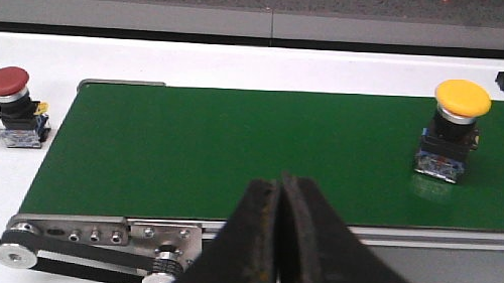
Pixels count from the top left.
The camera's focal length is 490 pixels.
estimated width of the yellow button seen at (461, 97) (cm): 4
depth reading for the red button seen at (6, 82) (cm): 44
